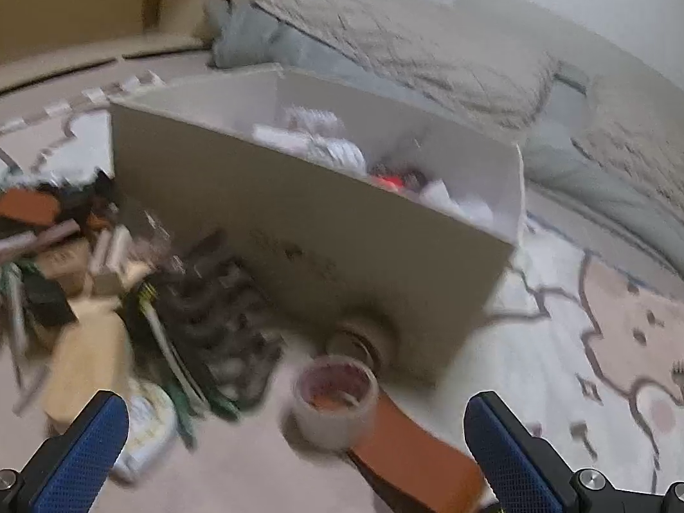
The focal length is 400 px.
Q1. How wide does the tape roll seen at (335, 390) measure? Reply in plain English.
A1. The real width of the tape roll seen at (335, 390) is roughly 4.1 cm.

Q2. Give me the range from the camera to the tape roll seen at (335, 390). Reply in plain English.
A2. In camera coordinates, the tape roll seen at (335, 390) has a depth of 21.5 cm.

